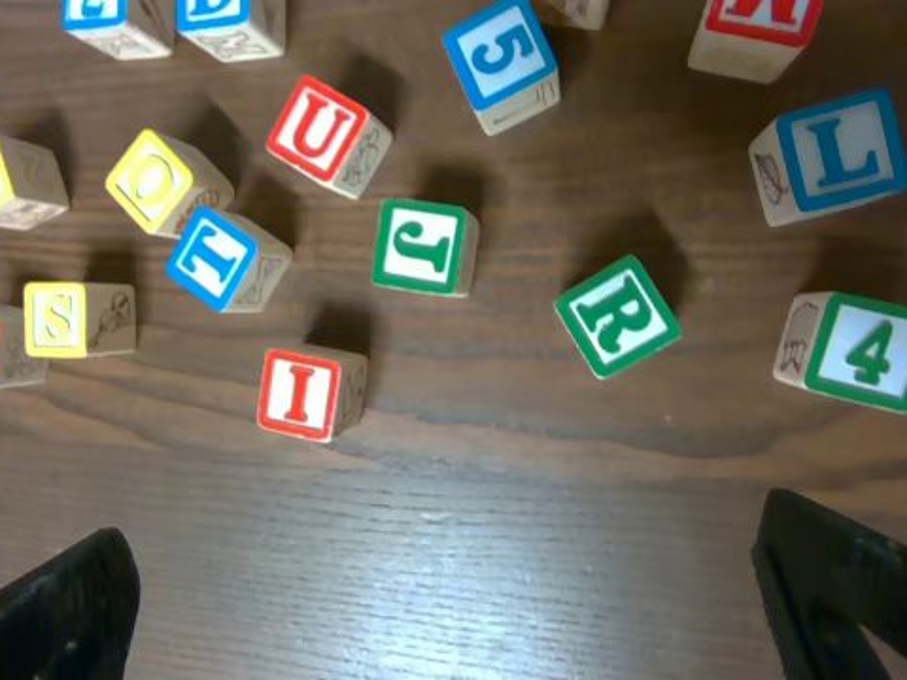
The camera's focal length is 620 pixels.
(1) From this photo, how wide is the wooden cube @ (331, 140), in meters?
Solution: I'd put it at 0.038 m.
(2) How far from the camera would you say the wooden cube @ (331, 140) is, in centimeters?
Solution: The wooden cube @ (331, 140) sits about 21.4 cm away.
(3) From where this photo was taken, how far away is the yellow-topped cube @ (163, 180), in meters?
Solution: Close to 0.231 m.
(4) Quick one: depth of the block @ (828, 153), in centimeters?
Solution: Roughly 17.8 cm.
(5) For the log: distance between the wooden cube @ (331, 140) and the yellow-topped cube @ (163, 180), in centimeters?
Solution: It's about 6.9 cm.
